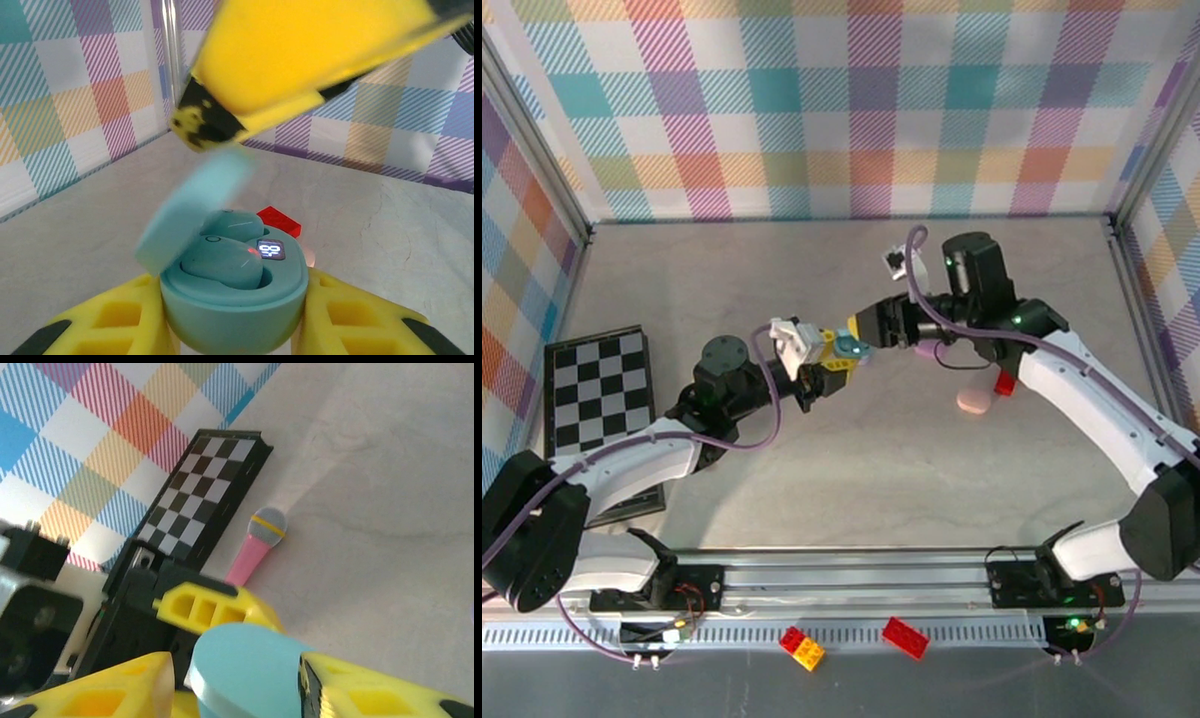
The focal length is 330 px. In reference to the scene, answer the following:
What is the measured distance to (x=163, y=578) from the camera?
0.15 m

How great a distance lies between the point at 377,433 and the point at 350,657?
11.73 inches

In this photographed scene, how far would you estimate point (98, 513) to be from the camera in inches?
27.02

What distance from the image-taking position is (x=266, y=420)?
61.4cm

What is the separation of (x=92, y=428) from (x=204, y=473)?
0.756ft

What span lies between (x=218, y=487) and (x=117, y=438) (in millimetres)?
252

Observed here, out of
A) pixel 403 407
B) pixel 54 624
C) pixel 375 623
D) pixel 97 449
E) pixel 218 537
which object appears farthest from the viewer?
pixel 97 449

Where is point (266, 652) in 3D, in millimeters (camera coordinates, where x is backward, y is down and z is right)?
(-109, 37, 10)

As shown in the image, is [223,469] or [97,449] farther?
[97,449]

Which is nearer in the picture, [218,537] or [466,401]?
[466,401]

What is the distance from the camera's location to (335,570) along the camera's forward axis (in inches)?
15.49

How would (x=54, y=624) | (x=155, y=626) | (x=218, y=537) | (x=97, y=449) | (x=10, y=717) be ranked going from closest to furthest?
(x=10, y=717)
(x=54, y=624)
(x=155, y=626)
(x=218, y=537)
(x=97, y=449)

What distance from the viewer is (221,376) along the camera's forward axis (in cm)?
68.5

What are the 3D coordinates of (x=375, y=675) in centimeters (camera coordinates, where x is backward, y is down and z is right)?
(-7.5, 3.1, 3.2)

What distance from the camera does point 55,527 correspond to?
653mm

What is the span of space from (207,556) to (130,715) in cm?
47.4

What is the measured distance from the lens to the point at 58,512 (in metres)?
0.64

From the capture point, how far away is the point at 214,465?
0.57 m

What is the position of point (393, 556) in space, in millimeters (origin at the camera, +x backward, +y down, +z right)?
(-361, 17, 171)

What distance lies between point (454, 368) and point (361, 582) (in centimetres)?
30.5

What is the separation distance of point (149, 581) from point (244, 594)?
0.05m

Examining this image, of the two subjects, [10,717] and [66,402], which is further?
[66,402]

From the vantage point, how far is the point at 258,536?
435 mm
